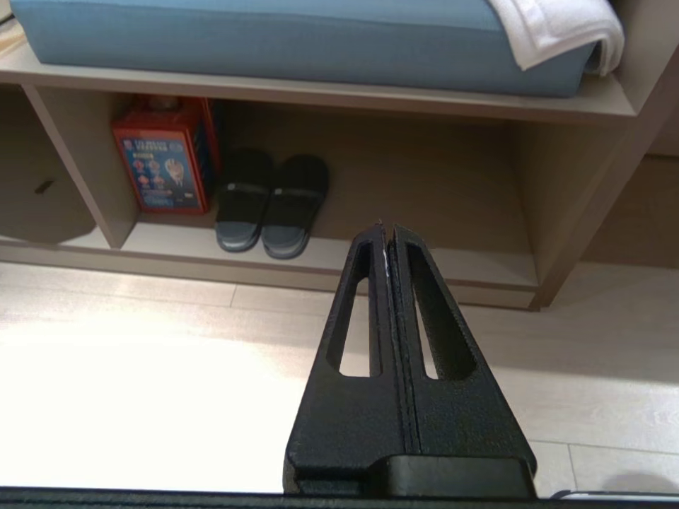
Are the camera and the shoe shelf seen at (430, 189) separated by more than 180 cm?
no
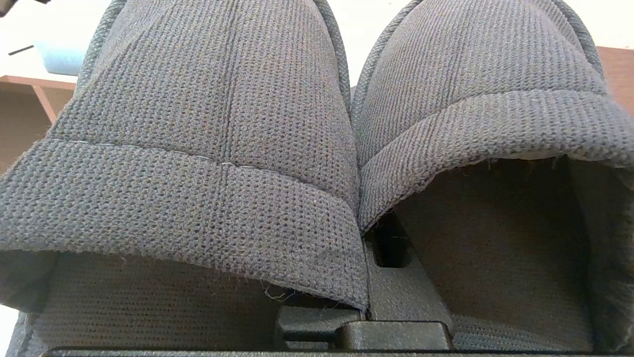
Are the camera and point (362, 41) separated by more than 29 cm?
yes
